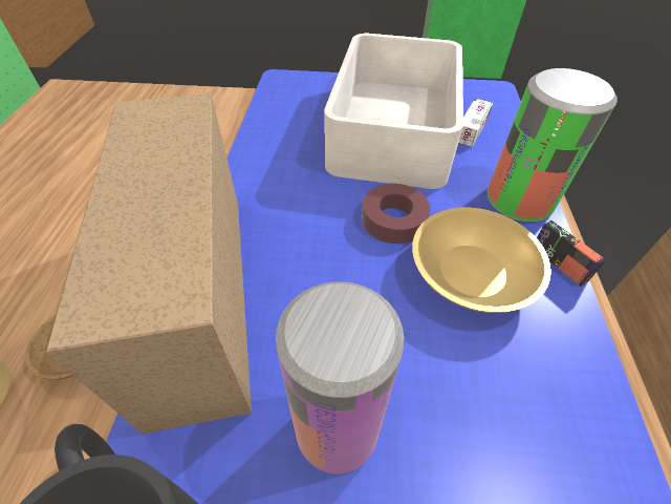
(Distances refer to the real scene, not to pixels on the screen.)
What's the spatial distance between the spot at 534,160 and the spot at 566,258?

around 3.5 inches

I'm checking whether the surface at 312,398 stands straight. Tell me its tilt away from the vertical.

around 0 deg

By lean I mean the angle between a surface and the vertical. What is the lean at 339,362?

around 90 deg

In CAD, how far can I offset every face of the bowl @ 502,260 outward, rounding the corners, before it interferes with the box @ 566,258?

around 0.6 inches

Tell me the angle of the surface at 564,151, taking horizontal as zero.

around 90 deg

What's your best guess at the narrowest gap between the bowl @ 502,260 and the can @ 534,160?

around 1.1 inches

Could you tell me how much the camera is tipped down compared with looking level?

around 50 deg

